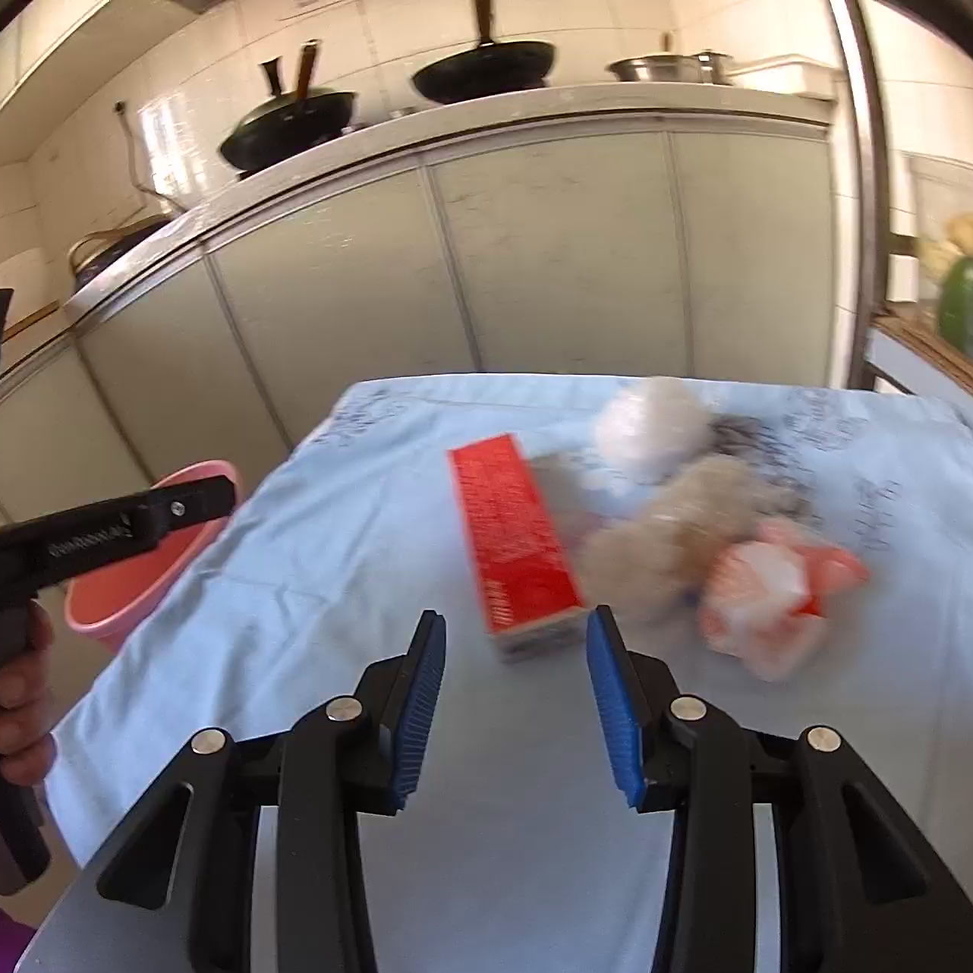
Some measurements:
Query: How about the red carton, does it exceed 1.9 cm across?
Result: yes
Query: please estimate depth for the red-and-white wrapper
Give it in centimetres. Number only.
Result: 14.1
